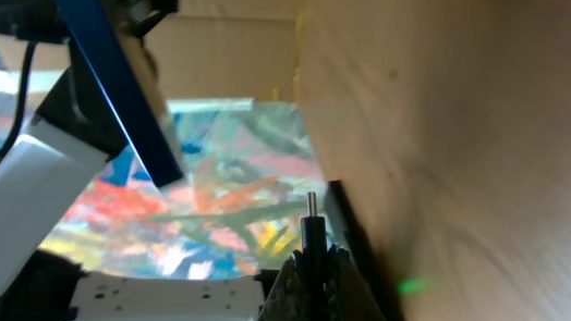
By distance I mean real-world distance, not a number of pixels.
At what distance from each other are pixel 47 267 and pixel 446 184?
390 millimetres

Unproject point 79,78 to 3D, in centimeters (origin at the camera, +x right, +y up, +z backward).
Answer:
(-12.5, 5.0, -22.0)

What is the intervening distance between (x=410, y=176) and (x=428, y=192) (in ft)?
0.114

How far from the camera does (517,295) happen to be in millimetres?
247

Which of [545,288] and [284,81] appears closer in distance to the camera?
[545,288]

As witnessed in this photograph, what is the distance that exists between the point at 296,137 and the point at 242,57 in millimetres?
299

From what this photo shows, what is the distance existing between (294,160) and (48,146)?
2.808ft

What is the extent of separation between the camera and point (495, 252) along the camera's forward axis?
266 mm

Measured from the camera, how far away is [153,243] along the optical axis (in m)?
1.214

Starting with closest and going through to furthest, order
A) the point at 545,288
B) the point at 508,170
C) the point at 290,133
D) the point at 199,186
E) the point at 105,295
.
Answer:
the point at 545,288 → the point at 508,170 → the point at 105,295 → the point at 290,133 → the point at 199,186

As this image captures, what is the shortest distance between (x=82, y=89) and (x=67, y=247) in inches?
44.66

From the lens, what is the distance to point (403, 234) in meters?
0.401

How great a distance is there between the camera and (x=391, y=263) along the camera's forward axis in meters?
0.435

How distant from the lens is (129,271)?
4.210ft

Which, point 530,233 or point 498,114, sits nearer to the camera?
point 530,233

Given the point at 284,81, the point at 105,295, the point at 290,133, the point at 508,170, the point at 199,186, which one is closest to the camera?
the point at 508,170

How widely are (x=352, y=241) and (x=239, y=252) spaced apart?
2.977ft

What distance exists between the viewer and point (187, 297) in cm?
38.9

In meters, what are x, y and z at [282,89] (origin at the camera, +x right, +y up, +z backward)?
(-0.005, 0.178, -0.890)

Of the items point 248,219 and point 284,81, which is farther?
point 248,219

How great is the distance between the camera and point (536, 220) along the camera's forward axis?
228mm

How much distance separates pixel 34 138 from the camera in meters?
0.238

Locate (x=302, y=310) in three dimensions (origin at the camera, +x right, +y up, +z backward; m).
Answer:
(0.003, -0.029, -0.068)
